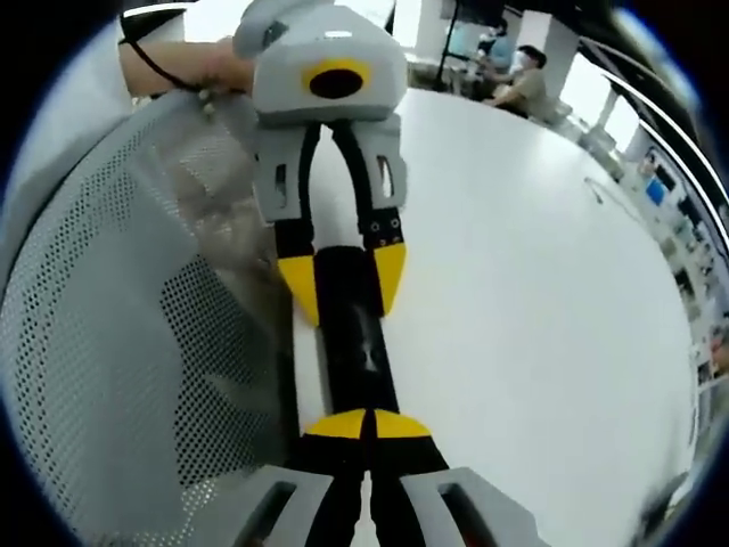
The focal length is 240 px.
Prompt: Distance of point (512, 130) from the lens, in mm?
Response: 427mm

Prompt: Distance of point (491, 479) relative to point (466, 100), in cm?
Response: 85.8cm

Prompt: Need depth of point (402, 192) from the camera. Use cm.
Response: 13.2cm

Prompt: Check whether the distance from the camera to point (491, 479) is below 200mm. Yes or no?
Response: Yes

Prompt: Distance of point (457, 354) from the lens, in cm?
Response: 15.7cm

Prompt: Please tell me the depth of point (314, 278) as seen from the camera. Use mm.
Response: 149mm

